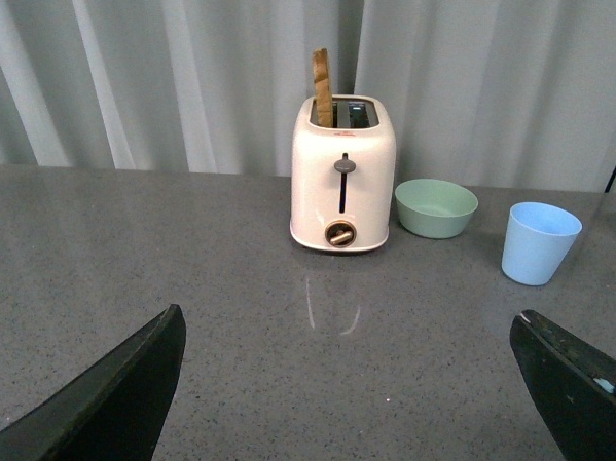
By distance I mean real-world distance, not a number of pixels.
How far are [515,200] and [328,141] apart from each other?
409 mm

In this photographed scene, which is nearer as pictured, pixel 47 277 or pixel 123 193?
pixel 47 277

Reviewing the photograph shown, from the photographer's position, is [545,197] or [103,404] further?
[545,197]

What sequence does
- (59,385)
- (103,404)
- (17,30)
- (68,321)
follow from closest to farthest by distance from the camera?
1. (103,404)
2. (59,385)
3. (68,321)
4. (17,30)

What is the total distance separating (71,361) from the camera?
15.62 inches

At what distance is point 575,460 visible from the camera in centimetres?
7.9

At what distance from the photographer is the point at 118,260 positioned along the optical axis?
1.788 feet

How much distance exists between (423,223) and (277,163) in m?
0.31

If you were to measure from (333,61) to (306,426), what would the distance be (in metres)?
0.54

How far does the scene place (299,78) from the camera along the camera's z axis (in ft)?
2.19

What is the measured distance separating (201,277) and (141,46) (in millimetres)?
436

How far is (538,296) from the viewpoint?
48.6 centimetres

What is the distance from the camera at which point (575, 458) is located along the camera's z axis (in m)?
0.08

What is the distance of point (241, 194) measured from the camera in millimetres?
716

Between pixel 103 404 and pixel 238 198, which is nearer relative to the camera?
pixel 103 404

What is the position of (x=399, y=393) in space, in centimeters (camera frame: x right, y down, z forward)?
(8.2, 14.7, 36.6)

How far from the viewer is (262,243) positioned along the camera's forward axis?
0.58 m

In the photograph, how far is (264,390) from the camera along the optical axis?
0.37 meters

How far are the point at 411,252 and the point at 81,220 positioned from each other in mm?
504

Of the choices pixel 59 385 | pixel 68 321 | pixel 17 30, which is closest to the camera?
pixel 59 385

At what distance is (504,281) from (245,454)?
1.206ft

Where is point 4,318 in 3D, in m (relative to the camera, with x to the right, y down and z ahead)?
(-0.336, 0.098, 0.449)

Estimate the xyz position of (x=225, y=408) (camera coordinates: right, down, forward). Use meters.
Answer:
(-0.071, 0.154, 0.353)
